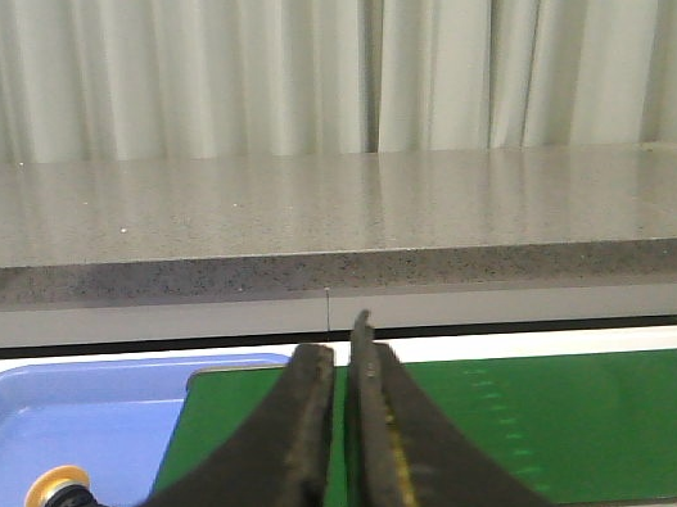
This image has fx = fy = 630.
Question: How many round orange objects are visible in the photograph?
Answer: One

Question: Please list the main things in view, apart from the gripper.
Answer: Tray, flat panel, speckled ledge, curtain, small round object

Question: What's the camera's distance to the blue tray at x=49, y=419? Tell me briefly.
Answer: 52.4 cm.

Question: distance from camera to the spot at x=604, y=451? Tell me briefly.
Answer: Close to 34.6 cm.

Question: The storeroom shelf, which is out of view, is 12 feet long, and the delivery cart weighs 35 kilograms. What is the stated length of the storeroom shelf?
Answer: The storeroom shelf is stated to be 12 feet long.

Question: Is the spot at x=514, y=302 or the spot at x=41, y=71 the nearer one? Tell me briefly.
Answer: The spot at x=514, y=302, it seems.

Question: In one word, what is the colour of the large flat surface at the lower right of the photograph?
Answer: Green

